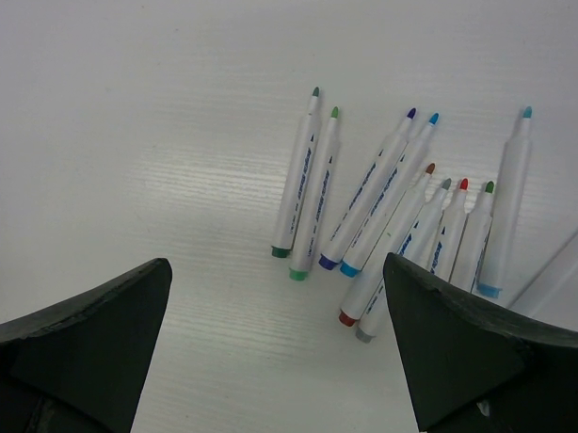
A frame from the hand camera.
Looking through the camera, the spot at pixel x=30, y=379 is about 7.0 centimeters away.
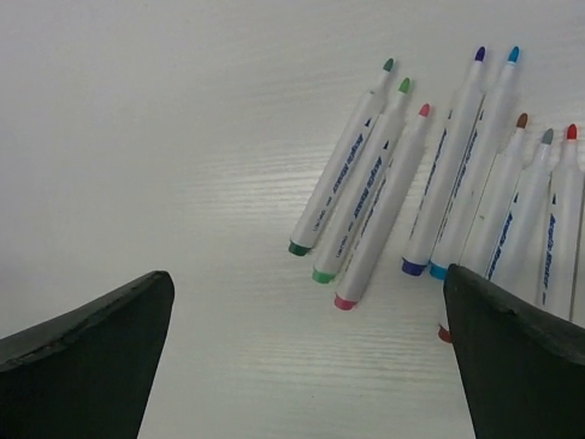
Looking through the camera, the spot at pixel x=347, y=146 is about 24.4 centimeters away.
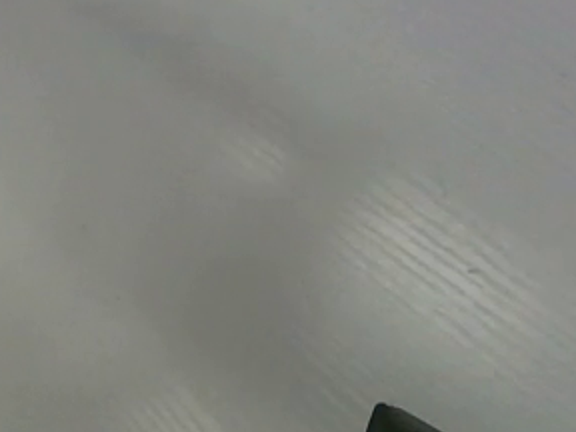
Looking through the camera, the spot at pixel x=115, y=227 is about 32.4 centimeters away.
